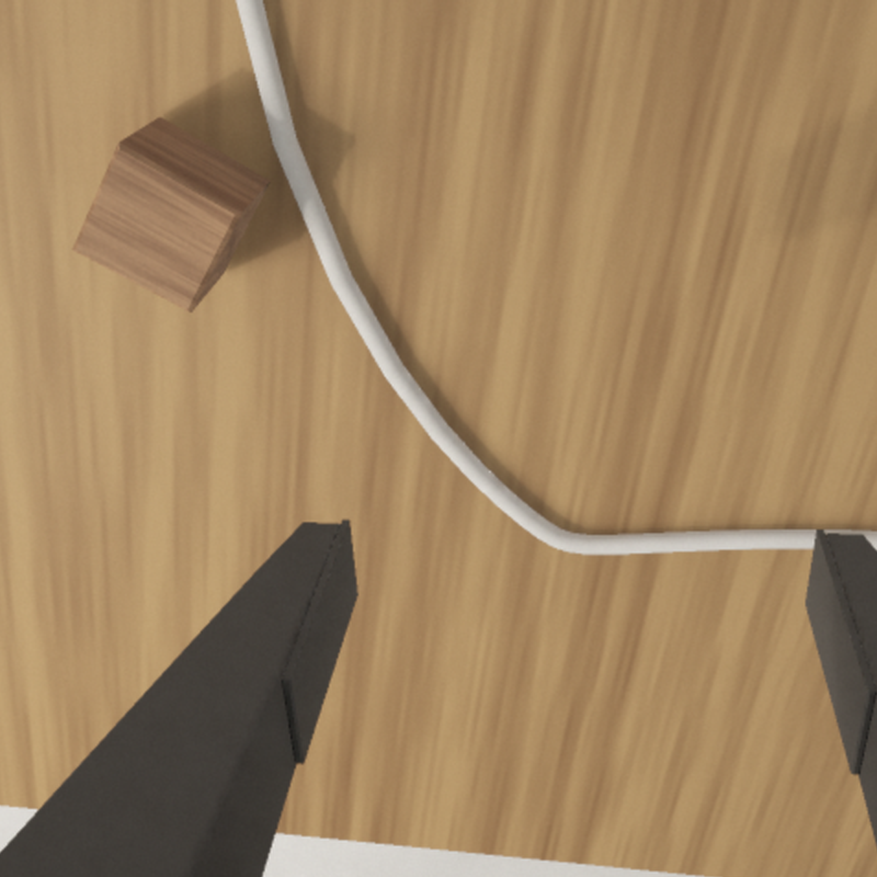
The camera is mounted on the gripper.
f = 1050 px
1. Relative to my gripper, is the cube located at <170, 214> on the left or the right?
To center on the cube located at <170, 214>, the arm must translate left.
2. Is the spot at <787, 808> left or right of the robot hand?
With the gripper as reference, the spot at <787, 808> sits to the right.
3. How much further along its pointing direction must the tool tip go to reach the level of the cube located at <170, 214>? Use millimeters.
Along the gripper's pointing direction, the cube located at <170, 214> lies ahead of the fingertips by 55 mm.
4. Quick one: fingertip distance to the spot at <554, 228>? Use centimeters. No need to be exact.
Measured at the fingertips, my distance to the spot at <554, 228> is 8 cm.
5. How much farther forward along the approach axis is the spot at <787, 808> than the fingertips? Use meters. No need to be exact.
The approach depth from the fingertips to the spot at <787, 808> is about 0.08 m.
